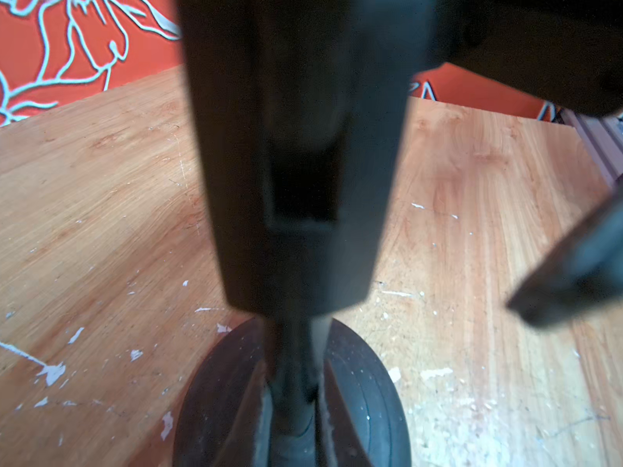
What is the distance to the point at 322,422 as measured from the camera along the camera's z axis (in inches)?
2.50

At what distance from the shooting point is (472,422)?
0.149 meters

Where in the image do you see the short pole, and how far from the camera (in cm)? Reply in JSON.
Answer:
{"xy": [294, 355], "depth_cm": 6.3}

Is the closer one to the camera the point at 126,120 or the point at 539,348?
the point at 539,348

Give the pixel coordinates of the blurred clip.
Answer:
[294,161]

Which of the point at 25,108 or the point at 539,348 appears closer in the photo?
the point at 539,348

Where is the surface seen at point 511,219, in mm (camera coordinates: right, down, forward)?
(188, -13, 264)

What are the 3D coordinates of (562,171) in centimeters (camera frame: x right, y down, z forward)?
(29.3, -6.9, 32.9)

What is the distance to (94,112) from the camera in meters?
0.364

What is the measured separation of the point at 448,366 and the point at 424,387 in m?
0.021

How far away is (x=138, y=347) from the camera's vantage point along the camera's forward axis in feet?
0.511

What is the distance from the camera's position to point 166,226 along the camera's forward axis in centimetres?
22.4

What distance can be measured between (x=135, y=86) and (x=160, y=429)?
52.1cm

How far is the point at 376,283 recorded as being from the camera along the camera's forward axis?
0.664ft

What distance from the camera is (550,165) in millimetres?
337

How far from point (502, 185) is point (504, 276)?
13.0 centimetres

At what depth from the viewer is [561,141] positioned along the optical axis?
38.2 cm

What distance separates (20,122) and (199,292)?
40.2 cm

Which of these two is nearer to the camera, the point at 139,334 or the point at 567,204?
the point at 139,334
